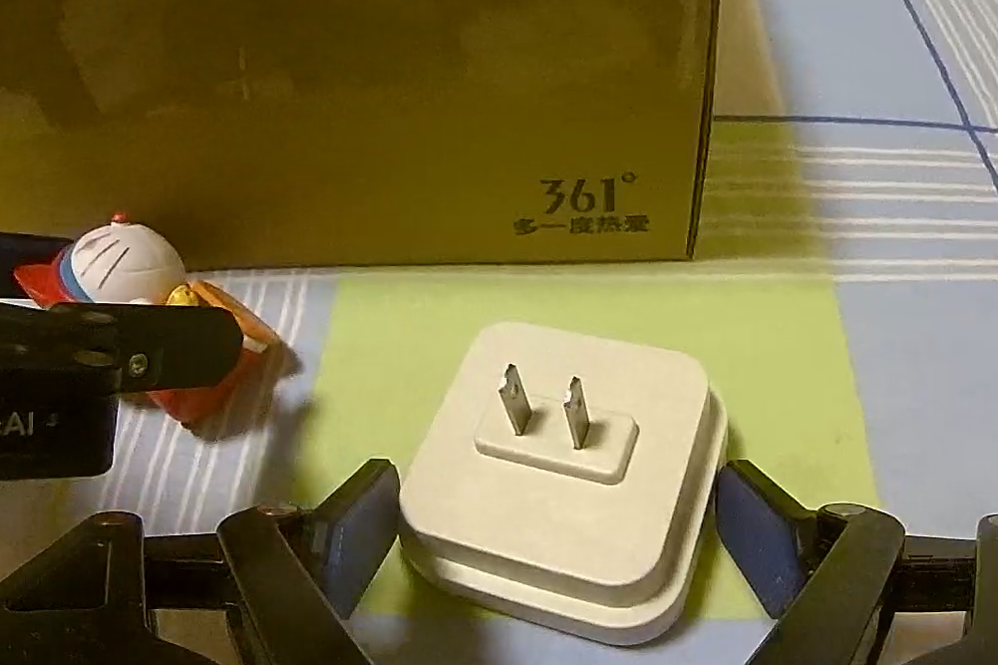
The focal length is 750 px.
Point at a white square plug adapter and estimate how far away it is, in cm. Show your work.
Pixel: (568, 459)
Opposite edges: (424, 440), (704, 514)
Size in the image = √((704 - 424)² + (514 - 440)²) = 290 px
True size ≈ 5.3 cm
Distance = focal length · true size / size in the image = 750 · 5.3 / 290 = 13.7 cm
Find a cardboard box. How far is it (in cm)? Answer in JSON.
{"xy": [408, 13], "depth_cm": 15.0}
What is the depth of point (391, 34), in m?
0.154
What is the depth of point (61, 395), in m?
0.119
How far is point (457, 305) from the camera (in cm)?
21.2
